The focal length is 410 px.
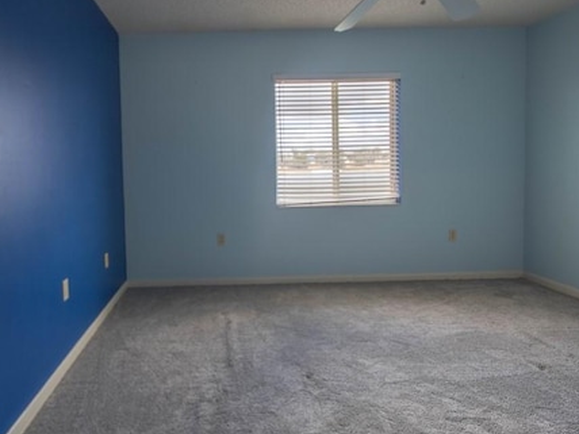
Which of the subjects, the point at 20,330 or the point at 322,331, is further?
the point at 322,331

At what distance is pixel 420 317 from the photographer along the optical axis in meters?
3.09

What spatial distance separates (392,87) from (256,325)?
2569mm

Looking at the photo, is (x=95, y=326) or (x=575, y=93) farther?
(x=575, y=93)

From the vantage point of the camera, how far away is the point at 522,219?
4.10m

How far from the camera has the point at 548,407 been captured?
195cm

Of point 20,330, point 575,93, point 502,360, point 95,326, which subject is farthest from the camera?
point 575,93

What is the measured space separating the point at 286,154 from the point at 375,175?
90 cm

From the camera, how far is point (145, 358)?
7.98 feet

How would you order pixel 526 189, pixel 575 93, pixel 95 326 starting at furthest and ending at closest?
pixel 526 189 → pixel 575 93 → pixel 95 326

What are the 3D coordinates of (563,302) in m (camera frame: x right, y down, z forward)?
(2.21, 0.68, 3.41)

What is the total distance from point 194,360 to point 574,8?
398 cm

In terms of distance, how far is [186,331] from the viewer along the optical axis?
284 centimetres

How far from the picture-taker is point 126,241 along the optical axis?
3832 mm

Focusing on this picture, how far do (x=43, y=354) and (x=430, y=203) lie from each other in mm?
3370

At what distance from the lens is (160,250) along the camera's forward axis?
389 cm

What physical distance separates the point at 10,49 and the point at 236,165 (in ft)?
7.50

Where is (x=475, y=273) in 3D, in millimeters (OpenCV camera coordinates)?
(1824, 549, 4112)

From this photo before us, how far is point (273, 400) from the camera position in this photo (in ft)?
6.56

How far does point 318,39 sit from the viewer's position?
148 inches

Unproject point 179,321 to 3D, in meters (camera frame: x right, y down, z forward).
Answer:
(-0.81, 0.76, 3.05)

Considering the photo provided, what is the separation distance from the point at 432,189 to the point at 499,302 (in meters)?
1.17

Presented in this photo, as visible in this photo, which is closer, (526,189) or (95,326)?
(95,326)
